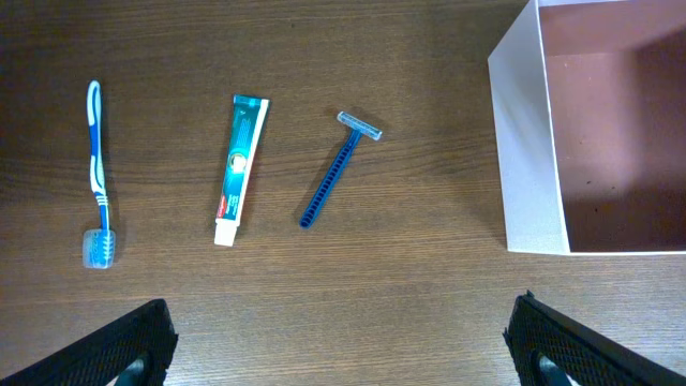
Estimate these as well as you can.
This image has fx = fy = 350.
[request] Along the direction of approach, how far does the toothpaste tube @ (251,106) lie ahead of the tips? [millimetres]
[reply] 272 millimetres.
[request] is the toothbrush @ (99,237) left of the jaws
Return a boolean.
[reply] True
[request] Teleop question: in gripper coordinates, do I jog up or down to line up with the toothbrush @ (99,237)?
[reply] Down.
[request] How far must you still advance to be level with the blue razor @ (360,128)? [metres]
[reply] 0.249 metres.
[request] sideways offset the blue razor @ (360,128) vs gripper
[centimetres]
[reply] Right 1.6 centimetres.
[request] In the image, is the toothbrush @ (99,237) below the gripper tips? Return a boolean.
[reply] False.
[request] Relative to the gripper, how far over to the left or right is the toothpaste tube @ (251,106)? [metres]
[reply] Left 0.090 metres.
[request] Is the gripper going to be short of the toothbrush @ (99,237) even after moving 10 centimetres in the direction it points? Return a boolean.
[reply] True
